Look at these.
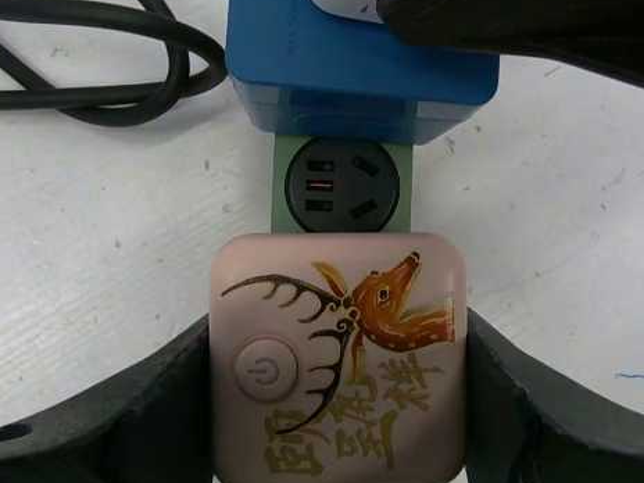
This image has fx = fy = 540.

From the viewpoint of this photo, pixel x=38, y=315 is 20 centimetres away.
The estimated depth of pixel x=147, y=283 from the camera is 21 centimetres.
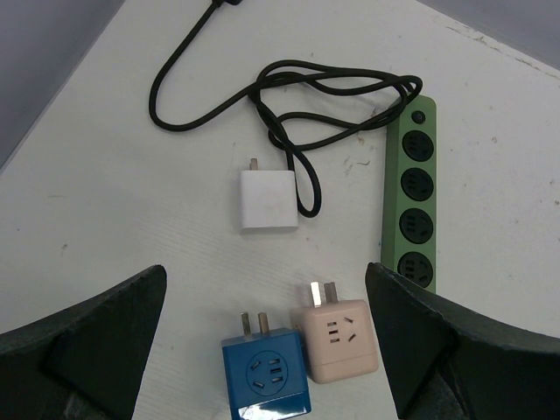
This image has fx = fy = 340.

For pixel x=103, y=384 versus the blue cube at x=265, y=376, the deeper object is the blue cube at x=265, y=376.
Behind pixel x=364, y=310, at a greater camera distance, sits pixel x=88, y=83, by 6 centimetres.
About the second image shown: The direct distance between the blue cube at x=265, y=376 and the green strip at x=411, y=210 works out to 21 centimetres.
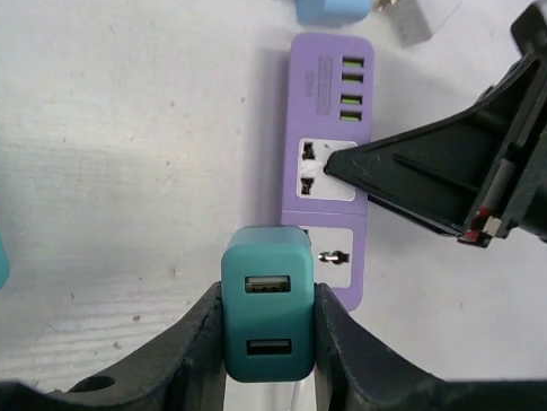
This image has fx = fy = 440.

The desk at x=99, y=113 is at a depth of 21 centimetres.
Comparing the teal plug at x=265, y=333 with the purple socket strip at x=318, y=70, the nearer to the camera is the teal plug.
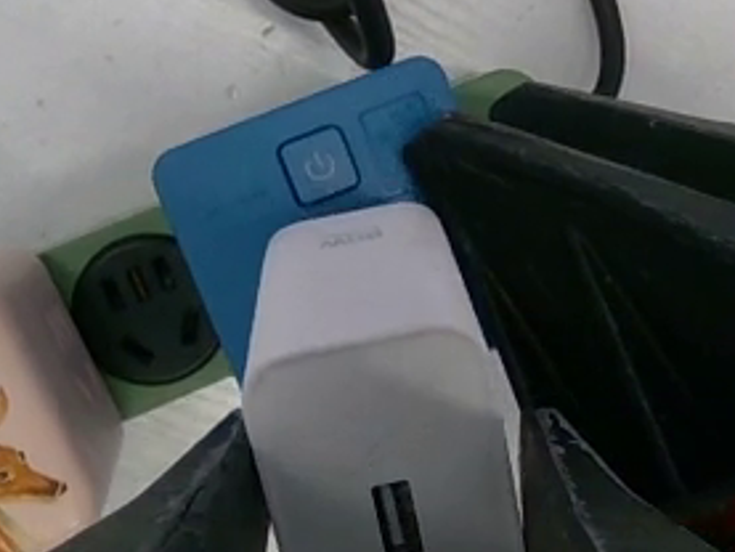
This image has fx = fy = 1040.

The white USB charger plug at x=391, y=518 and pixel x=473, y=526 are 1 centimetre apart.
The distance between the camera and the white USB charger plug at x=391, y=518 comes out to 13 centimetres.
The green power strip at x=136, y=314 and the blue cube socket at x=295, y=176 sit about 8 centimetres from each other.
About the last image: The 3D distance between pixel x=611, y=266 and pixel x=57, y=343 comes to 12 centimetres.
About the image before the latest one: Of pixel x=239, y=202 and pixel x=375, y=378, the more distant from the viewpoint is pixel x=239, y=202.
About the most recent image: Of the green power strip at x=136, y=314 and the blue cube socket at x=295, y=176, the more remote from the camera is the green power strip.
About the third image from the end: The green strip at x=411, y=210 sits 34 centimetres from the camera.
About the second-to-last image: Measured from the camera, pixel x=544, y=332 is 51 centimetres away.
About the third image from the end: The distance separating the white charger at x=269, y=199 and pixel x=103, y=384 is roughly 23 centimetres.
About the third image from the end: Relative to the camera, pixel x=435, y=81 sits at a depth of 43 centimetres.
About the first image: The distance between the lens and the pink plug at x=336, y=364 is 12 centimetres.
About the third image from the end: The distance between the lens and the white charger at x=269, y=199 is 32 centimetres.
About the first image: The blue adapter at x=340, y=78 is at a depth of 11 centimetres.
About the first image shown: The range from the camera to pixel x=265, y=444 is 12 centimetres.
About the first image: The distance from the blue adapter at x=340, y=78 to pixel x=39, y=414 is 8 centimetres.
